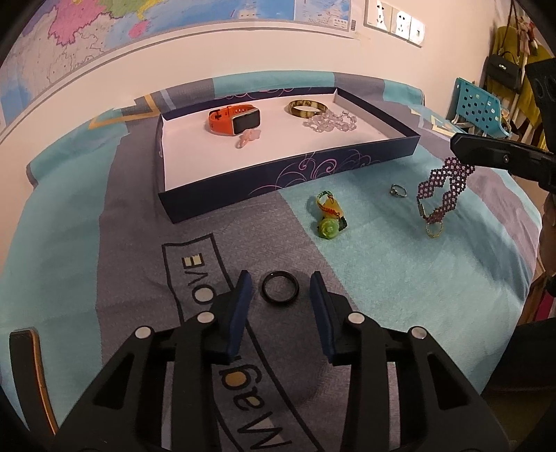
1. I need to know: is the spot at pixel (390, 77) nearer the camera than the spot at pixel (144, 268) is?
No.
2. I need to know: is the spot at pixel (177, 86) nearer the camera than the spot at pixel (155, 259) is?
No.
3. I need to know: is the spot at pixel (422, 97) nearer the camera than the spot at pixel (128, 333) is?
No.
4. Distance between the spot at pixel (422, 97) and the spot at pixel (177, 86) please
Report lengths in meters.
Roughly 0.675 meters.
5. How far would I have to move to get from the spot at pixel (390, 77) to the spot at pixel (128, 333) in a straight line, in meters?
Roughly 0.701 meters.
